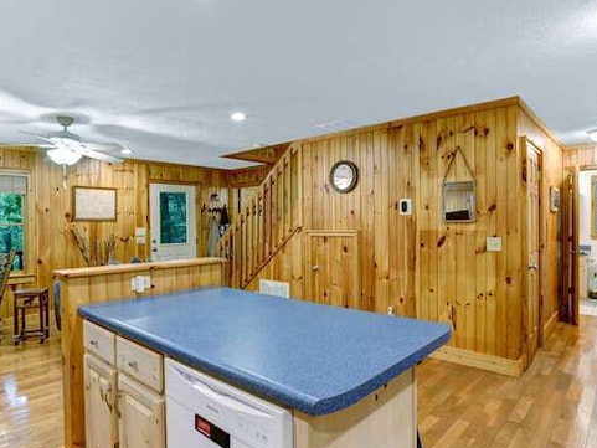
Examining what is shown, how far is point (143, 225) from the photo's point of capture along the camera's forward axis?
6.73 metres

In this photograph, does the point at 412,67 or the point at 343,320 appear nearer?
the point at 343,320

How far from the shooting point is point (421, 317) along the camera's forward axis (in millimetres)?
4137

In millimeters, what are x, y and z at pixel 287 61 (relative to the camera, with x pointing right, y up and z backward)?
(-77, 1075, -2674)

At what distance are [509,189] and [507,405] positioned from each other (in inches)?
70.2

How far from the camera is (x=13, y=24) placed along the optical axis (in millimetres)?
2101

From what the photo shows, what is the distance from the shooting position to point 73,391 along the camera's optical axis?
212cm

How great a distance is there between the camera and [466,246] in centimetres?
385

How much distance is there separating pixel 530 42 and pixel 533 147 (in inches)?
71.2

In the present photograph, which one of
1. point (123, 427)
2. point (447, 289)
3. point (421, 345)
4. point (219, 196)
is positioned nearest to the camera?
point (421, 345)

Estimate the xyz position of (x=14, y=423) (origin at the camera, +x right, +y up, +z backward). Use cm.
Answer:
(-197, -139, -269)

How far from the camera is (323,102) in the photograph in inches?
140

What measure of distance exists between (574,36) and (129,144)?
4.88 m

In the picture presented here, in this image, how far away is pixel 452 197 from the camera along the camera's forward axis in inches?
155

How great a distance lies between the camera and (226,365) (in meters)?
1.26

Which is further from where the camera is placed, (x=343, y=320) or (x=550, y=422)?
(x=550, y=422)

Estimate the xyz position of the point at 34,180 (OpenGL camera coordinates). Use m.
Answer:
(-3.71, 0.61, -5.53)

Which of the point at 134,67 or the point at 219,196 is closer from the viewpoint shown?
the point at 134,67

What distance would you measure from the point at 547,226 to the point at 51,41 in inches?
195

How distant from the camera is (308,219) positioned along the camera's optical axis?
5043 millimetres

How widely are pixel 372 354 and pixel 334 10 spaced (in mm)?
1654

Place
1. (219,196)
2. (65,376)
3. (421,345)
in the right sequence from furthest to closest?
(219,196)
(65,376)
(421,345)

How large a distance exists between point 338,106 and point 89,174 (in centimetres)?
435
